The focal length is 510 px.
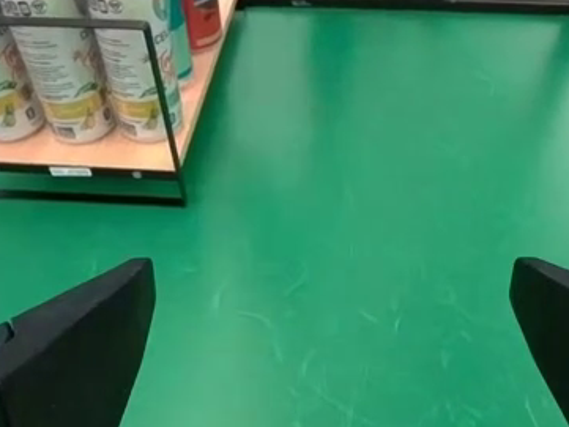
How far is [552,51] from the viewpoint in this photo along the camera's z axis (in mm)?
653

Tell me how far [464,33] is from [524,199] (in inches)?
12.41

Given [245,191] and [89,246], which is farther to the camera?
[245,191]

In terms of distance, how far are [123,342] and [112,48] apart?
35.1 centimetres

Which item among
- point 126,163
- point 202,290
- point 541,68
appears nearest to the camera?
point 202,290

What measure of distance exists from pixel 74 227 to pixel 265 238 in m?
0.172

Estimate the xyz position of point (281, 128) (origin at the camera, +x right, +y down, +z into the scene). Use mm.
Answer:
(-4, -93, 551)

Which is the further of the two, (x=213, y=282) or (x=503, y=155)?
(x=503, y=155)

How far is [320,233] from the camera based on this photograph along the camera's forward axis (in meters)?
0.451

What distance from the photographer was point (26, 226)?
1.504ft

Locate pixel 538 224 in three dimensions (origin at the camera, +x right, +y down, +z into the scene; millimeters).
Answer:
(227, 10, 454)

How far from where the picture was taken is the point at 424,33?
687 mm

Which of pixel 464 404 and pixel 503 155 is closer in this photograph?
pixel 464 404

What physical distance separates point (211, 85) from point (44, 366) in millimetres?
570

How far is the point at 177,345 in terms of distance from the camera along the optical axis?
14.89 inches

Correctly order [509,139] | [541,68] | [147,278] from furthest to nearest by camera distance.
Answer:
[541,68] → [509,139] → [147,278]

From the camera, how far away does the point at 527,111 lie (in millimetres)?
566

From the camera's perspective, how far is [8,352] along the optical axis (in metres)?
0.066

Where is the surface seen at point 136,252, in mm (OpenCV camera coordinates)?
(-127, 33, 438)

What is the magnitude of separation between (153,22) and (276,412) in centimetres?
29.4

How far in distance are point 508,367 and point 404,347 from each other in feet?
0.242

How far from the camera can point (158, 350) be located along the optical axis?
37.6 centimetres

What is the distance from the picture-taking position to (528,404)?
347 mm
